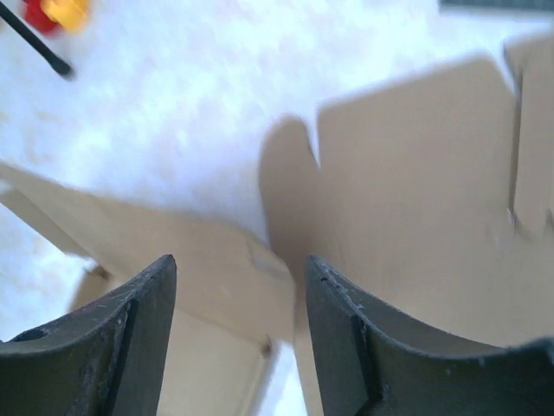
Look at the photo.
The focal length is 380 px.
1. How far does the camera sit from the spot at (425, 43)? Round it.
Approximately 0.37 m
2. How far does the camera sit from the spot at (123, 353)? Round it.
Approximately 0.08 m
3. How far does the camera sit from the spot at (338, 379)? Round it.
Approximately 0.10 m
